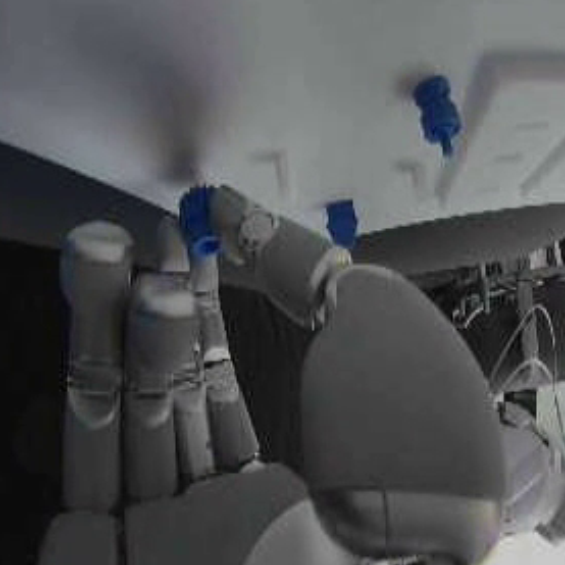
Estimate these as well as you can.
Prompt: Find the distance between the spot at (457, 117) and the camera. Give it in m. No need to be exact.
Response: 0.08m

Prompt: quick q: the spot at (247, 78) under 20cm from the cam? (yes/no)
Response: yes

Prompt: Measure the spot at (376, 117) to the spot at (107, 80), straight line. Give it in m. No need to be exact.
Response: 0.10m

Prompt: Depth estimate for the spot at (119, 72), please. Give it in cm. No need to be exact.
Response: 6cm

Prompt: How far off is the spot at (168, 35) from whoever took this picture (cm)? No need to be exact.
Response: 6cm

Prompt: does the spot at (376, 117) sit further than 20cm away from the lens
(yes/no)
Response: no

